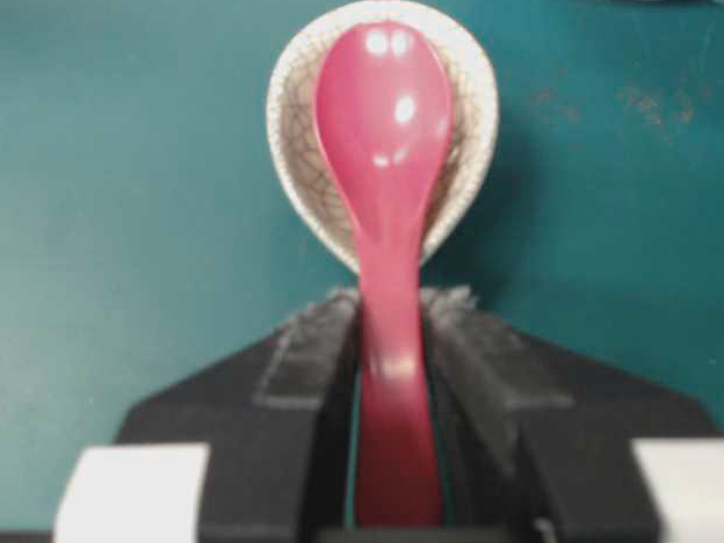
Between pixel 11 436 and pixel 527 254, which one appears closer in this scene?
pixel 11 436

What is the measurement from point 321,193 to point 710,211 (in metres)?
0.112

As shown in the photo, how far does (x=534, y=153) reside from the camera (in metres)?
0.230

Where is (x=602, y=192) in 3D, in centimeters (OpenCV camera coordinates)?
(7.1, -2.3, 22.3)

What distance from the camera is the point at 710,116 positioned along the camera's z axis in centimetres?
23.5

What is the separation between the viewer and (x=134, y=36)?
25.9 cm

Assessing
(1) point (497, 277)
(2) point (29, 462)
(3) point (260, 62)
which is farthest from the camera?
(3) point (260, 62)

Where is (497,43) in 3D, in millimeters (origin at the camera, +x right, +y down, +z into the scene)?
(45, -76, 252)

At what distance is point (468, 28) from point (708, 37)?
0.079 meters

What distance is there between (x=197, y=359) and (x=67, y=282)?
0.151ft

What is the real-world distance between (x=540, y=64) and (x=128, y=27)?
14.0cm

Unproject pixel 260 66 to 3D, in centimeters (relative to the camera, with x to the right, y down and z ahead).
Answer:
(-3.4, -6.8, 25.0)

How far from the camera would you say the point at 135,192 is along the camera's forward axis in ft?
0.746

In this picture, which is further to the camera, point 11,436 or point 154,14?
point 154,14

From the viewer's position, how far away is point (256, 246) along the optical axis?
0.711ft

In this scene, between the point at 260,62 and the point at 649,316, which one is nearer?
the point at 649,316

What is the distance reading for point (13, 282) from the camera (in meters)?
0.213

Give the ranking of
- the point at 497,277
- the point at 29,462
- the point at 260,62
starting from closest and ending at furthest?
1. the point at 29,462
2. the point at 497,277
3. the point at 260,62

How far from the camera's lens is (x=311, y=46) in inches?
8.57

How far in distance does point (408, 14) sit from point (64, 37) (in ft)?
0.401

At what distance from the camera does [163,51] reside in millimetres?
255

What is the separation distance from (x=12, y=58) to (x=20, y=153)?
42mm

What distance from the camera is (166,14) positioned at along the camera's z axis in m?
0.263
